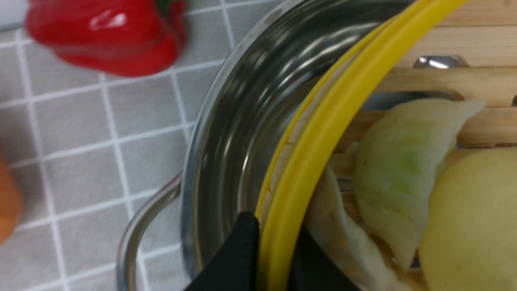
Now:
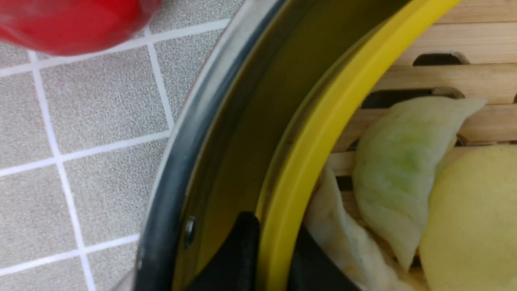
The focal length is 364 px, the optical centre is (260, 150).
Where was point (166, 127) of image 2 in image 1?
[181, 122]
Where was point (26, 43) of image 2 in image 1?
[109, 70]
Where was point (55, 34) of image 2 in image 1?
[130, 65]
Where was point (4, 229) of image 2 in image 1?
[79, 183]
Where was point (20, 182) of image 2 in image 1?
[91, 154]
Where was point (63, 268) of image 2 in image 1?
[117, 208]
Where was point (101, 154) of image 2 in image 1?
[142, 138]
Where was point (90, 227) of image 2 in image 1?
[134, 182]
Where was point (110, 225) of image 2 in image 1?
[147, 181]
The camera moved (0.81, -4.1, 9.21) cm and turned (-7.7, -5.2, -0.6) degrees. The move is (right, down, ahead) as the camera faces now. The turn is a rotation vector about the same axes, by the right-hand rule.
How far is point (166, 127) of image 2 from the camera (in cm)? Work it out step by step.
In image 1: (181, 122)
Lens distortion: small
Without the rotation = (181, 122) rotated by (7.7, 5.2, 0.6) degrees = (214, 72)
Shift in y = 72 - 127 = -55 px
Pixels from centre = 72 - 150 = -78 px
Depth = (focal length · move down - pixels from centre · move ahead) / shift = (364 · (-4.1) - (-78) · 9.21) / (-55) = (-1492.4 - (-718.38)) / (-55) = -774.02 / (-55) = 14.1 cm
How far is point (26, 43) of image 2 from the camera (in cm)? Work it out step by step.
In image 1: (109, 70)
Lens distortion: small
Without the rotation = (109, 70) rotated by (7.7, 5.2, 0.6) degrees = (142, 19)
Shift in x = 142 - 26 = 116 px
Pixels from centre = 142 - 260 = -118 px
Depth = (focal length · move right - pixels from centre · move ahead) / shift = (364 · 0.81 - (-118) · 9.21) / 116 = (294.84 - (-1086.78)) / 116 = 1381.62 / 116 = 11.9 cm
